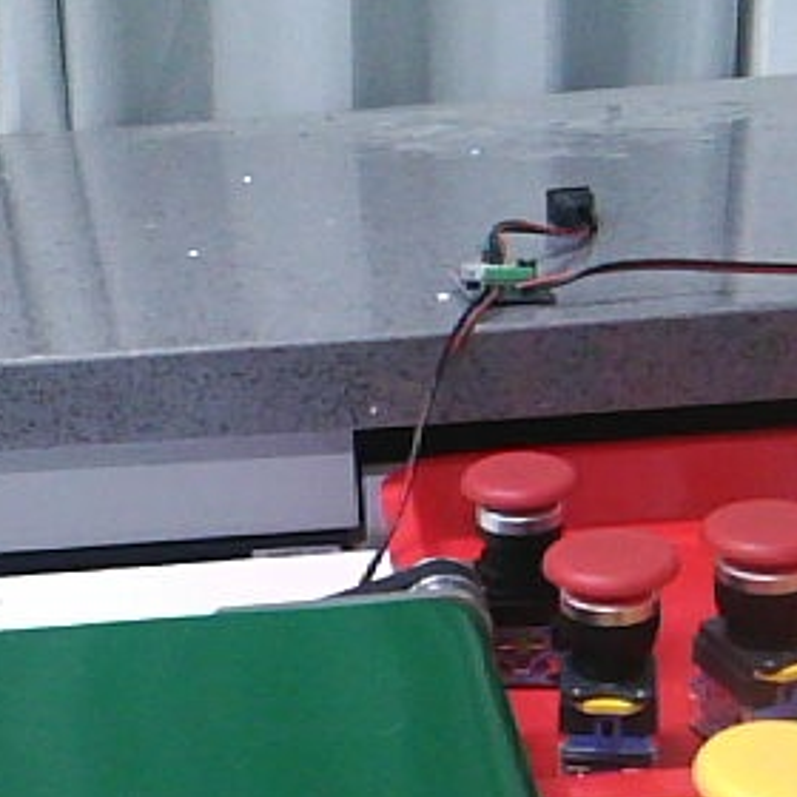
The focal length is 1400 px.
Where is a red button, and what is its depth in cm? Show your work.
Location: (619, 567)
Endpoints: (545, 567), (676, 567)
Span in the image = 676 - 545 = 131 px
True span ≈ 3.6 cm
Depth = focal length * true span / span in the image = 1400 * 3.6 / 131 = 38.5 cm
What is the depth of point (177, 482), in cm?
59.4
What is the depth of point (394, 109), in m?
1.165
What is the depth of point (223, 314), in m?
0.592
